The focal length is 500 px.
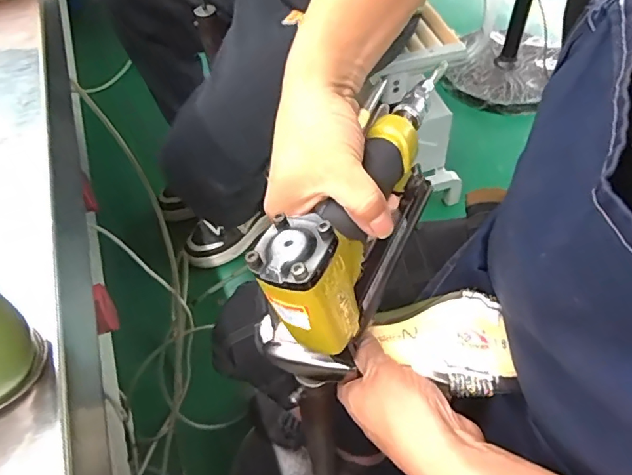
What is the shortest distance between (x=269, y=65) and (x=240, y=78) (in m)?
0.053

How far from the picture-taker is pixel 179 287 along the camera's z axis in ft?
2.876

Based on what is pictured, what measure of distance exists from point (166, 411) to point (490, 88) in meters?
1.264

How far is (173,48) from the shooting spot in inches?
42.21

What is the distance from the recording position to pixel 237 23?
80.6cm

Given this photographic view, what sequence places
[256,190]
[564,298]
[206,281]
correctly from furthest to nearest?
[206,281] → [256,190] → [564,298]

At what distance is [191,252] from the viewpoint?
3.823 ft

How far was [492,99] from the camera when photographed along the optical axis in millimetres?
1492

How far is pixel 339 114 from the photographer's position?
319mm

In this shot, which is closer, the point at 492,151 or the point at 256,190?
the point at 256,190

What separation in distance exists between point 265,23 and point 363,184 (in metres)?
0.591

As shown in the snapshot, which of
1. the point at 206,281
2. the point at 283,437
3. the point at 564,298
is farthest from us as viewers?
the point at 206,281

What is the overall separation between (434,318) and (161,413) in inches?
27.74

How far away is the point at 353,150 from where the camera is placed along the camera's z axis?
0.318 meters

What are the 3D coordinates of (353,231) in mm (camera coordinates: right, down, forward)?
(24, -4, 323)

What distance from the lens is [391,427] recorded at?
12.63 inches

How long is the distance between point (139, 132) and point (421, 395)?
1247mm

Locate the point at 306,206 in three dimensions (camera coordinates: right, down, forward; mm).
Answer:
(-6, -21, 336)

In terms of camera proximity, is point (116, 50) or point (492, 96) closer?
point (116, 50)

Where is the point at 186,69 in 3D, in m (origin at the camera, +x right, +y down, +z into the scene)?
(-0.288, -0.374, 1.111)

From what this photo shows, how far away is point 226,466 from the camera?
0.928 m

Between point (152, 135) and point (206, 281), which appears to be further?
point (152, 135)

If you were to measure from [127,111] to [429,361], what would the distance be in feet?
4.036
